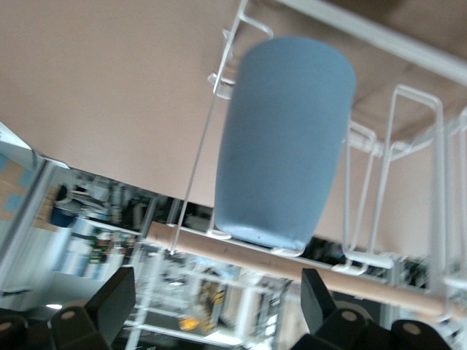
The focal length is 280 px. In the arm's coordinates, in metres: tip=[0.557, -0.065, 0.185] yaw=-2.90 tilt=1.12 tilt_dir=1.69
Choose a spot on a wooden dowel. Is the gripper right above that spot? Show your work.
Wooden dowel: pixel (248, 255)
Where the gripper would land: (279, 43)
Offset right in the image ≈ 0.014 m (as if seen from straight overhead; perspective puts the point's pixel left of the landing spot)
Offset up in the image ≈ -0.020 m
Image right, in the arm's axes = (cos(yaw), sin(yaw)) = (cos(-2.90), sin(-2.90)) = (-0.971, -0.239)
Image up, in the arm's axes = (-sin(yaw), cos(yaw)) = (0.239, -0.971)
Move = offset right * image right + offset up * image up = 0.014 * (-0.971, -0.239) + (-0.020) * (0.239, -0.971) = (-0.018, 0.016) m
Target = tip + move = (0.557, -0.065) + (-0.018, 0.016) = (0.539, -0.049) m
Distance to move = sqrt((-0.018)^2 + 0.016^2) = 0.024 m
Lined up (within 0.02 m)? 0.024 >= 0.02, so no
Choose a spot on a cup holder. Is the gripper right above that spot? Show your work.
Cup holder: pixel (438, 189)
Where the gripper would land: (279, 43)
Offset right in the image ≈ 0.152 m
Offset up in the image ≈ -0.040 m
Image right, in the arm's axes = (cos(yaw), sin(yaw)) = (cos(-2.90), sin(-2.90)) = (-0.971, -0.239)
Image up, in the arm's axes = (-sin(yaw), cos(yaw)) = (0.239, -0.971)
Move = offset right * image right + offset up * image up = 0.152 * (-0.971, -0.239) + (-0.040) * (0.239, -0.971) = (-0.157, 0.003) m
Target = tip + move = (0.557, -0.065) + (-0.157, 0.003) = (0.400, -0.062) m
Distance to move = sqrt((-0.157)^2 + 0.003^2) = 0.157 m
Lined up (within 0.02 m)? 0.157 >= 0.02, so no
